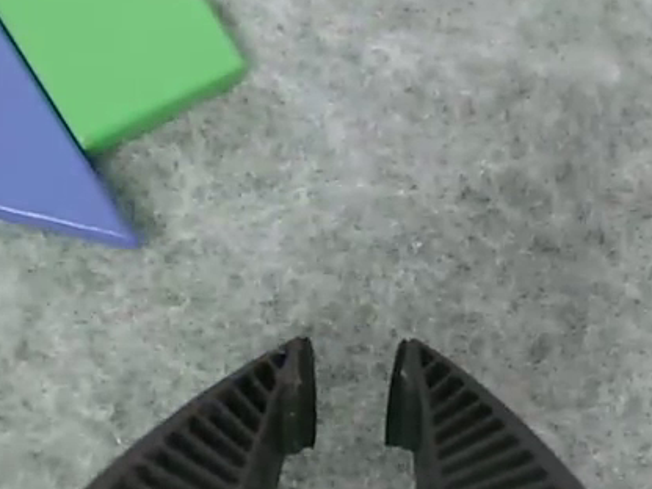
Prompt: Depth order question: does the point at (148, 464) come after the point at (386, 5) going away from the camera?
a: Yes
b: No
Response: b

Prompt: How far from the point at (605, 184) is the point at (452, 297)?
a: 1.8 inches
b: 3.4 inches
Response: a

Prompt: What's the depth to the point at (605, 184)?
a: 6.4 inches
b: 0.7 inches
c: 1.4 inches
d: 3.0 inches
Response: a

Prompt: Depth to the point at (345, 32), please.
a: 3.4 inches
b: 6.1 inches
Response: b

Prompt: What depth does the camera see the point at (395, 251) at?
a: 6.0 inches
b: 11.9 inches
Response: a

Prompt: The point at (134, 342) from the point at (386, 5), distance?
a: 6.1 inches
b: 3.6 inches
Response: b

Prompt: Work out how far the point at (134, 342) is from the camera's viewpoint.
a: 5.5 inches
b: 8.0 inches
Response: a

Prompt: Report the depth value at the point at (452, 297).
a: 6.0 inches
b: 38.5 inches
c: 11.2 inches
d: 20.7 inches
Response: a

